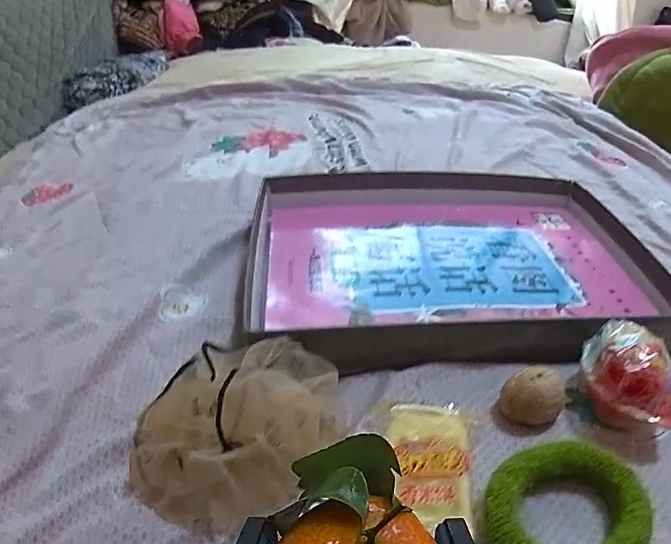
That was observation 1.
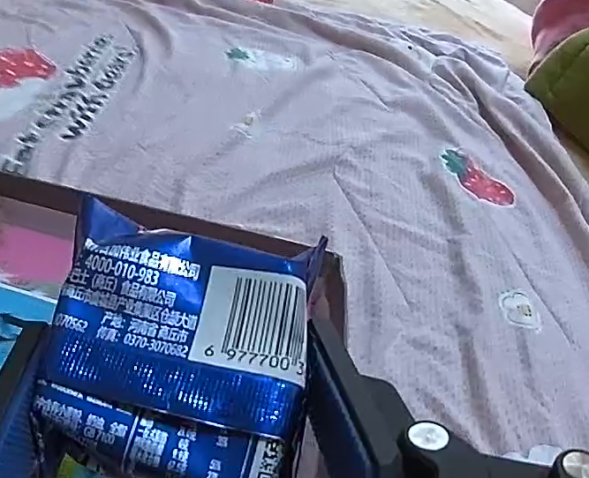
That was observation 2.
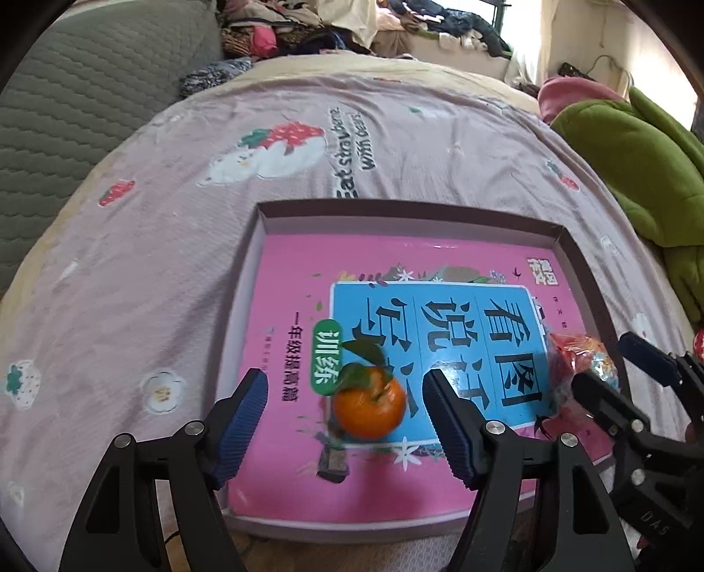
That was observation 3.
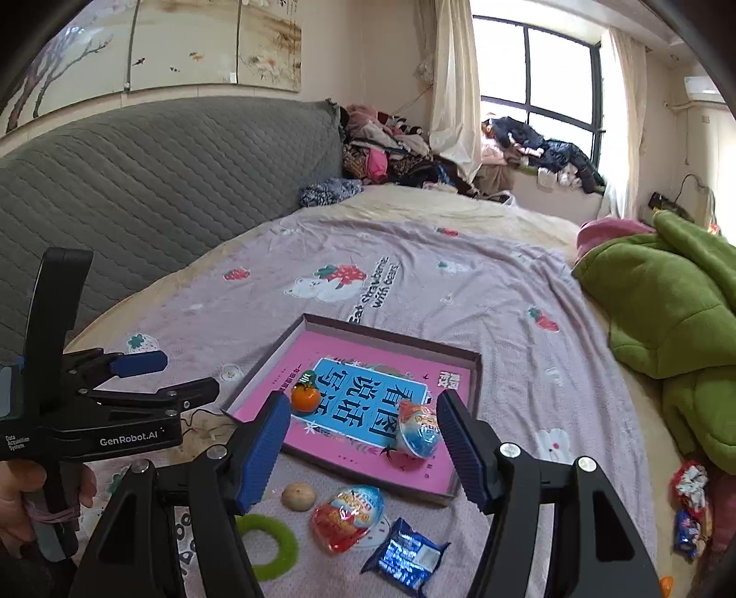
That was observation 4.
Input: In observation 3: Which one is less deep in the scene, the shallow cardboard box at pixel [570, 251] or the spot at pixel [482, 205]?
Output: The shallow cardboard box at pixel [570, 251] is closer to the camera.
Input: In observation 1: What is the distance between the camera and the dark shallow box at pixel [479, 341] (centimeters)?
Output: 27.9 centimetres from the camera.
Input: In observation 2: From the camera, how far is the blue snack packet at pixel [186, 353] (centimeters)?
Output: Its depth is about 9.9 centimetres.
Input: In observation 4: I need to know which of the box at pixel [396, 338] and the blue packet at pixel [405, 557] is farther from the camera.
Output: Looks like the box.
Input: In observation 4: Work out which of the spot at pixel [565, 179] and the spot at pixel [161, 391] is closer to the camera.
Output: Pretty sure it's the spot at pixel [161, 391].
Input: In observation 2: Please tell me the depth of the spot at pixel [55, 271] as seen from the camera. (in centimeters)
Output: Depth: 27.8 centimetres.
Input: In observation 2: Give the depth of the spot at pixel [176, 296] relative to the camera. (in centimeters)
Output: About 10.5 centimetres from the camera.
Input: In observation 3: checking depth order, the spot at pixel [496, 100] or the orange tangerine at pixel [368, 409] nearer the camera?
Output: I'd say the orange tangerine at pixel [368, 409].
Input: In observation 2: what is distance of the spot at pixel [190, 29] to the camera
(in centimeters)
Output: The depth is 57.9 centimetres.
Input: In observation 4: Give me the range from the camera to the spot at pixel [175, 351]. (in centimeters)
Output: 42.8 centimetres.
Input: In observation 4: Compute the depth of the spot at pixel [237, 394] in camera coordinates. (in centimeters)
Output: Looks like 34.7 centimetres.
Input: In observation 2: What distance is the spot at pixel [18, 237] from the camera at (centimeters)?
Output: 28.8 centimetres, roughly.
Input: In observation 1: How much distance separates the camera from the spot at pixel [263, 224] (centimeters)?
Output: 40.6 centimetres or so.
